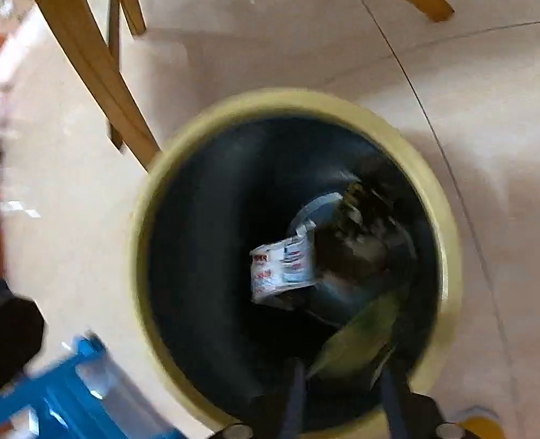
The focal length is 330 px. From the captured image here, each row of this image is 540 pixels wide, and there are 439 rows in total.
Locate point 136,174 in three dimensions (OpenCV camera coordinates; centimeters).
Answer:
(-25.9, -9.4, 60.4)

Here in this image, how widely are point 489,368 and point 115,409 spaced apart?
74.8cm

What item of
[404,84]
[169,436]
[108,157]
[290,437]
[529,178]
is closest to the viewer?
[290,437]

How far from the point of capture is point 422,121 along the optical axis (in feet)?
1.304

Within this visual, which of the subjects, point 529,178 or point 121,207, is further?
point 121,207

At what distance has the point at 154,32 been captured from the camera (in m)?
0.625

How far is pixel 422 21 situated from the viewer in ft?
1.304

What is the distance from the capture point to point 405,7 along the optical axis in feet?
1.339

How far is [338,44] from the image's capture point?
0.450 meters

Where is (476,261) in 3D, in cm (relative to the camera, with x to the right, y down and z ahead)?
(25.8, 4.5, 35.8)

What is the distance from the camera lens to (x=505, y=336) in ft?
1.089

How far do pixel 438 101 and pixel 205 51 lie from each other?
1.338 ft

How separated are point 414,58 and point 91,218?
67.6 centimetres

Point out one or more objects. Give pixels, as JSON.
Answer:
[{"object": "green wrapper", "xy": [359, 337]}, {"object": "blue plastic stool", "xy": [51, 438]}]

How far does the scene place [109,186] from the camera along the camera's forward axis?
0.639m

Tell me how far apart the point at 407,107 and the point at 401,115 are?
14 millimetres

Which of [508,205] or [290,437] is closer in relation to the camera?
[290,437]

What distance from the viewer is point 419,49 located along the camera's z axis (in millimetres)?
400
